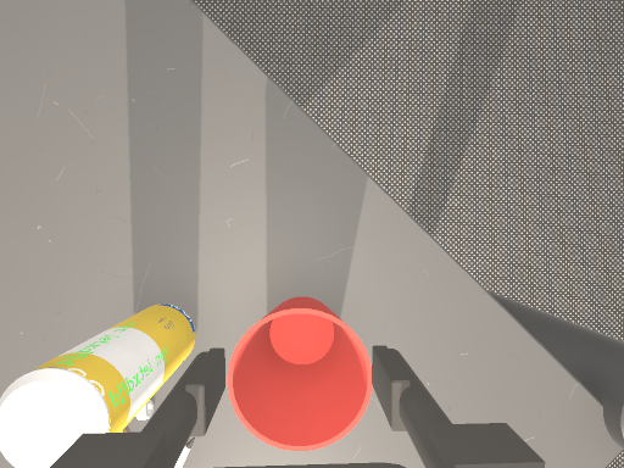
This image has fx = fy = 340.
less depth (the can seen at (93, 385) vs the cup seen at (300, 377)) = the can
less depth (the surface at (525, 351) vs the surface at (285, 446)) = the surface at (285, 446)
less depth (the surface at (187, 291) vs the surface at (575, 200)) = the surface at (187, 291)
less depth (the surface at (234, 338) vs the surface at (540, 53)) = the surface at (234, 338)
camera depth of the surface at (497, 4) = 104.2 cm
